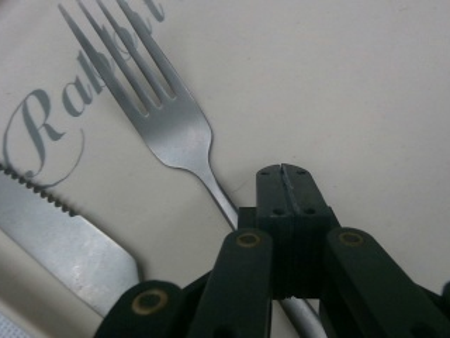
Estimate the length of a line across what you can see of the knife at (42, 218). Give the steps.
Actual span ≈ 2.0 cm
Endpoints: (20, 244), (58, 200)
Span in pixels = √((58 − 20)² + (244 − 200)²) = 58 px
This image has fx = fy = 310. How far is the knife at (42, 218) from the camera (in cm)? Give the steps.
Depth = focal length × actual span / span in pixels = 310 × 2.0 / 58 = 10.7 cm
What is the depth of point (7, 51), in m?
0.117
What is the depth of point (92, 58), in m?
0.118
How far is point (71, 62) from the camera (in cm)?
11.7
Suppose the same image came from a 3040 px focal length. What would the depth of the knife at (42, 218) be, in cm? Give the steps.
Depth = focal length × actual span / span in pixels = 3040 × 2.0 / 58 = 104.8 cm
